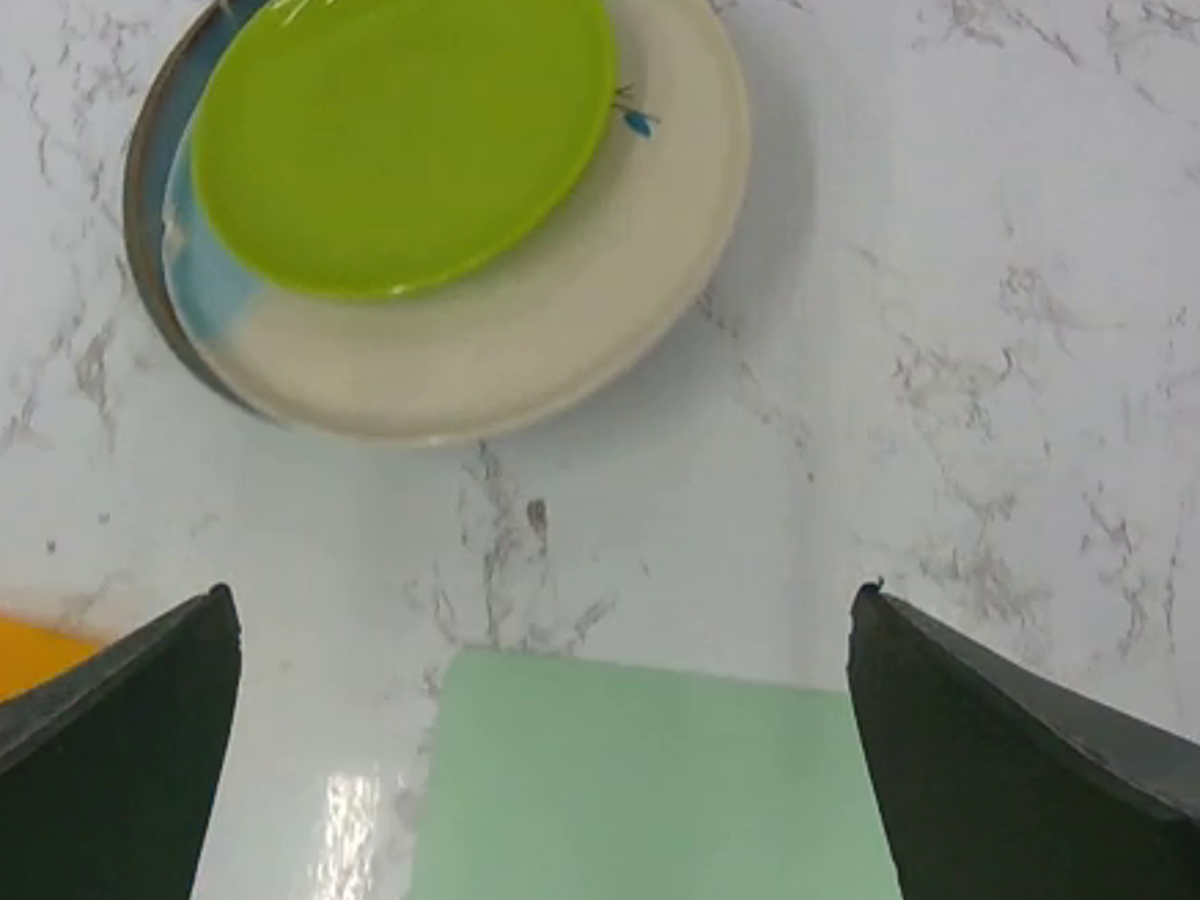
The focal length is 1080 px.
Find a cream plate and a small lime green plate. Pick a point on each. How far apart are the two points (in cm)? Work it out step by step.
Cream plate: at (484, 358), depth: about 34.2 cm
Small lime green plate: at (410, 105), depth: about 36.7 cm
Gap in the image plane: about 9.3 cm
Depth gap = 36.7 - 34.2 = 2.5 cm
Straight-line distance = sqrt(gap in the image plane^2 + depth gap^2) = sqrt(9.3^2 + 2.5^2) = 9.6 cm
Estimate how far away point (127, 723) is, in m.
0.111
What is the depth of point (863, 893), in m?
0.330
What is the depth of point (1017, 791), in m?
0.096
